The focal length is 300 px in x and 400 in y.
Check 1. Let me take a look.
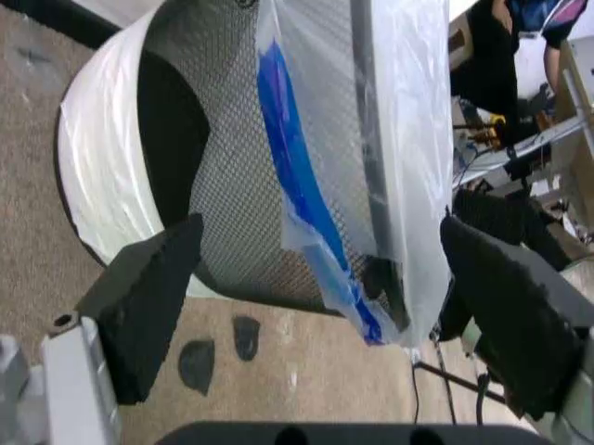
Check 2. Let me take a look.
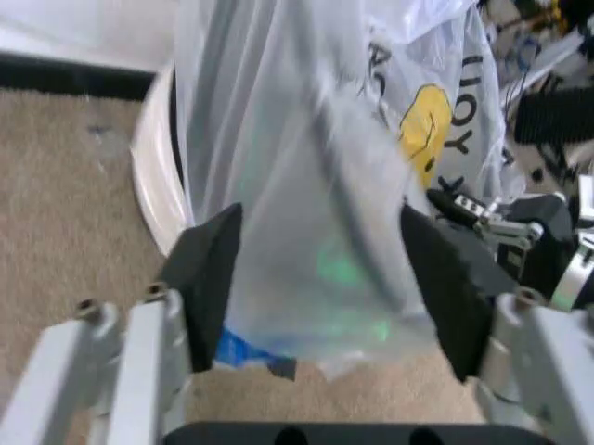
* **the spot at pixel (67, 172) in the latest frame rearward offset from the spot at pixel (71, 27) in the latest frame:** 3 inches
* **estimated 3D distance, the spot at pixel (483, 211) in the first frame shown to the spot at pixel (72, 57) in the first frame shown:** 74 inches
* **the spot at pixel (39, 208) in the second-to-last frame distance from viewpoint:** 15 inches
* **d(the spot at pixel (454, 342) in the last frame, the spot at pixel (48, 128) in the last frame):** 22 inches
